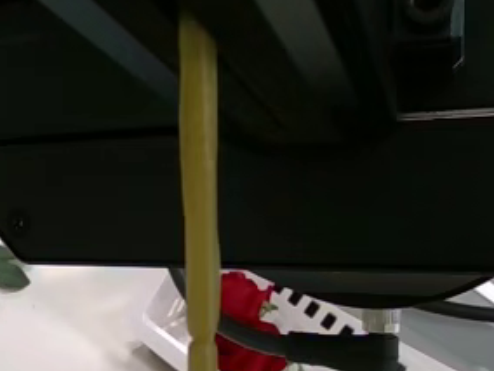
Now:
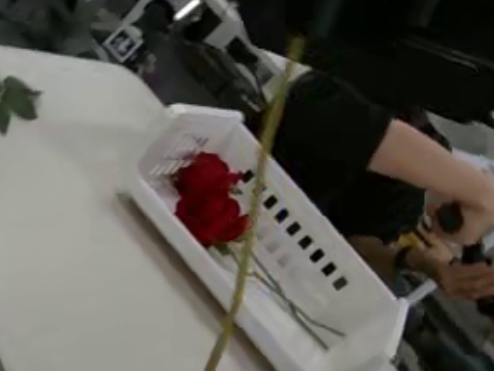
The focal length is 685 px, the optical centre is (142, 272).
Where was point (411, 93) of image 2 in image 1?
moved
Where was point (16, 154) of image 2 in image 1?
[7, 338]
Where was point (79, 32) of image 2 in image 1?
hidden
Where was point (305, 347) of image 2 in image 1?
out of view
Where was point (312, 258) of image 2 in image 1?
hidden
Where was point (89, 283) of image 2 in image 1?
out of view
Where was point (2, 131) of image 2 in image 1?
out of view
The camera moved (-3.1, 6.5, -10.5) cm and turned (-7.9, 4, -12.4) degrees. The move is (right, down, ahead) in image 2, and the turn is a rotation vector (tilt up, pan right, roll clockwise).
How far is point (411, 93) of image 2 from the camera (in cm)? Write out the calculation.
Same point in image 1: it moved, so can't triangulate
Estimated depth ≈ 23.7 cm
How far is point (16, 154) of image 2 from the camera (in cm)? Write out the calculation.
Same point in image 1: (7, 338)
Lens distortion: small
With the camera's turn undone = (7, 338) rotated by (7.9, -4, 12.4) degrees = (-44, 208)
Disparity in x = -44 - 16 = -60 px
Pixels from centre = -44 - 142 = -186 px
Depth = (focal length · move right - pixels from centre · move ahead) / disparity = (685 · (-3.1) - (-186) · (-10.5)) / (-60) = (-2123.5 - 1953) / (-60) = -4076.5 / (-60) = 67.9 cm
